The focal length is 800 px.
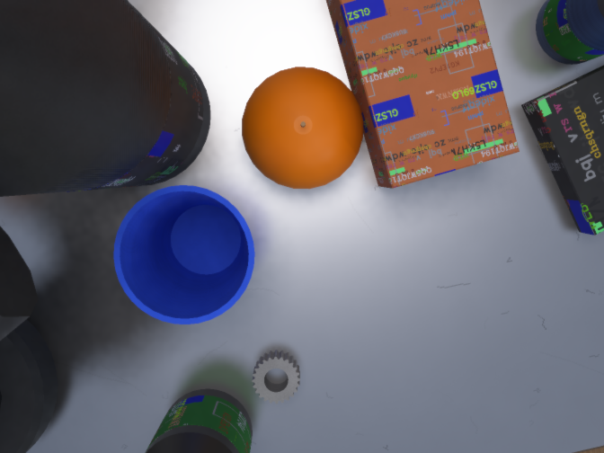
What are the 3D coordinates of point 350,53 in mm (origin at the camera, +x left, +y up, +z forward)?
(-27, 94, 434)

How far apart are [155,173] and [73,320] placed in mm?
143

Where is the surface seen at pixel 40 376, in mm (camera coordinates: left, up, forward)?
(153, -87, 472)

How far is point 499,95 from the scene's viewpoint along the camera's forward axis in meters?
0.419

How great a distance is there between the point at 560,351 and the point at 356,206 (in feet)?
0.528

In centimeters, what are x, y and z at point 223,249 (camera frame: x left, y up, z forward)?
(4.9, -1.4, 49.5)

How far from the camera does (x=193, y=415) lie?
0.449 metres

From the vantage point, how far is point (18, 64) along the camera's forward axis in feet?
0.723

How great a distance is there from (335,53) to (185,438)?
0.797ft

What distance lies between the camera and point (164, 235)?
480mm

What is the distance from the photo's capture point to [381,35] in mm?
416

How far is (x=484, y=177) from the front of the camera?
49.7 cm

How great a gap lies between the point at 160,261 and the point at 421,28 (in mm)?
197

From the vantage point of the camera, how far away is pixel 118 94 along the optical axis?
0.257 meters

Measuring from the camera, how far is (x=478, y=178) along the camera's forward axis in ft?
1.630

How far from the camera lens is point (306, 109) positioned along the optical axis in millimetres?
430

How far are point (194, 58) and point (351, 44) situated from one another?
0.386ft
